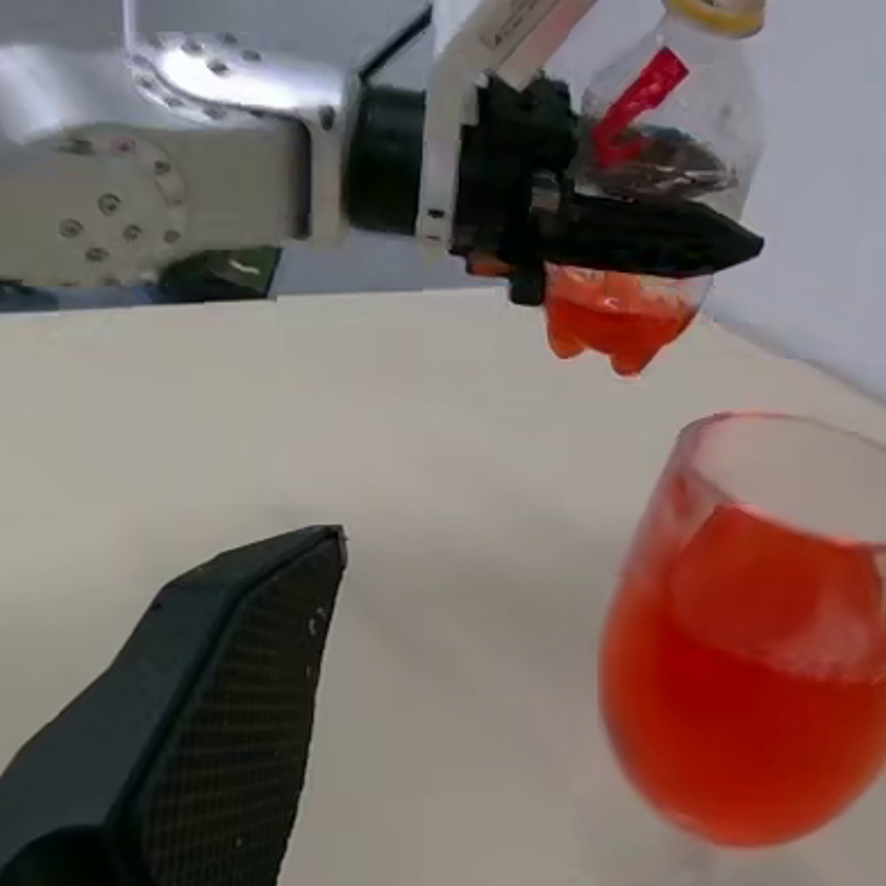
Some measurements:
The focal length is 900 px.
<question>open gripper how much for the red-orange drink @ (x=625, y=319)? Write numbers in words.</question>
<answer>five centimetres</answer>
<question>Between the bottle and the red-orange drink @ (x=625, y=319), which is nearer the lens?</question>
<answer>the bottle</answer>
